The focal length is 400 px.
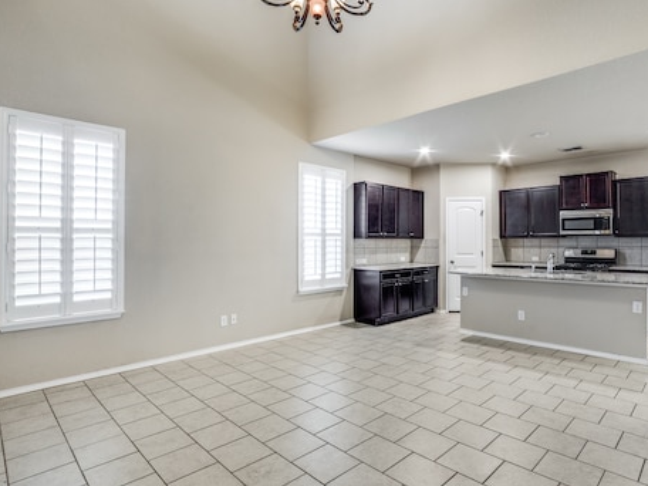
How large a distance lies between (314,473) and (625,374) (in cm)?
327

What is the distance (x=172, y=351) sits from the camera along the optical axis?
461 centimetres

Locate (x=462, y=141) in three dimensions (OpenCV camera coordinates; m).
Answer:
(2.01, -1.45, 5.56)

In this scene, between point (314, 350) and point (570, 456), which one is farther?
point (314, 350)

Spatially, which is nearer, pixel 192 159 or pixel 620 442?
pixel 620 442

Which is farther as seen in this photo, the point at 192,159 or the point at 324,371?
the point at 192,159

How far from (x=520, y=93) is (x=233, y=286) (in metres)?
3.87

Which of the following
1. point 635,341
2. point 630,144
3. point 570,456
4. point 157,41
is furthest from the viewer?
point 630,144

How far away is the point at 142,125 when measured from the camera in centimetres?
442

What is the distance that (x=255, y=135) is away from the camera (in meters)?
5.33

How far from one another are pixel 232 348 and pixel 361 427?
2.61 meters

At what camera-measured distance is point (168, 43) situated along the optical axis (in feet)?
15.1

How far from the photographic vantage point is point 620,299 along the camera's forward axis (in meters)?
3.91

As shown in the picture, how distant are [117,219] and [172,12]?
235cm

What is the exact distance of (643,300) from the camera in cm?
375

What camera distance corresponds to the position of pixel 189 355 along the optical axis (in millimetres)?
4711

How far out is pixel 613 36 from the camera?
9.74ft

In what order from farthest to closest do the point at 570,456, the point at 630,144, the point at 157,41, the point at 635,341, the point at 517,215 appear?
the point at 517,215 > the point at 630,144 > the point at 157,41 > the point at 635,341 > the point at 570,456

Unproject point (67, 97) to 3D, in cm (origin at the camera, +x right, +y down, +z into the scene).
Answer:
(-231, -132, 401)

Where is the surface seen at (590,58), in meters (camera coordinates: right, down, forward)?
(2.20, -1.51, 3.09)

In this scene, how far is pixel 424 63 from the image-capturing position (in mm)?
4374

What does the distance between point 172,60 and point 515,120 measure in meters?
3.92

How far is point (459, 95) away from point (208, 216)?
3116 millimetres
